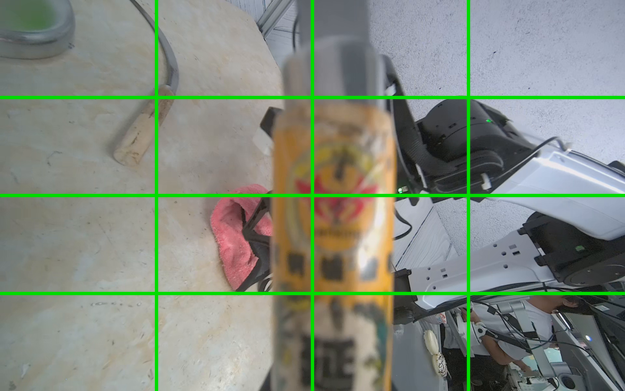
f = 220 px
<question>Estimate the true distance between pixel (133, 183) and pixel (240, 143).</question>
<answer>Approx. 8 in</answer>
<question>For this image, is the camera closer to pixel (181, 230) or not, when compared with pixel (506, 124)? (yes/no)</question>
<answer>No</answer>
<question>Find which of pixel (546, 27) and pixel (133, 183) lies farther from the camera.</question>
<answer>Pixel (546, 27)</answer>
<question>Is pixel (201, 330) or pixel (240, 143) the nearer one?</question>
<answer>Pixel (201, 330)</answer>
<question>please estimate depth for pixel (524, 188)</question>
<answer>Approx. 8 in</answer>
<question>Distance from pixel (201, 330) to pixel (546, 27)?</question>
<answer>Approx. 32 in</answer>
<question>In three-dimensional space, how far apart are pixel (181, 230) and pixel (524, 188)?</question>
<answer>Approx. 15 in</answer>
